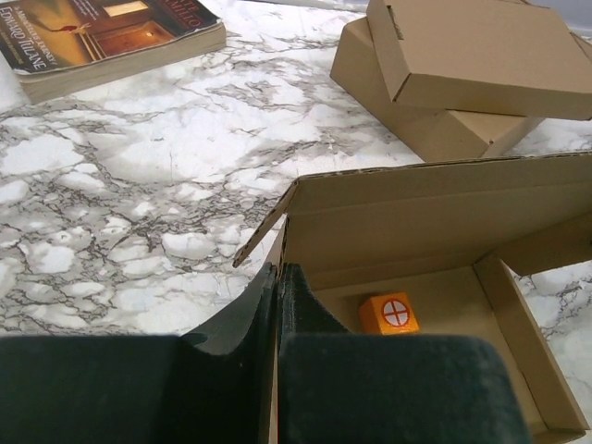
point (499, 191) compared to point (566, 394), nearer	Point (499, 191)
depth reading for point (68, 266)	10 inches
camera-to-point (227, 249) distance	11 inches
depth of point (277, 28)	17 inches
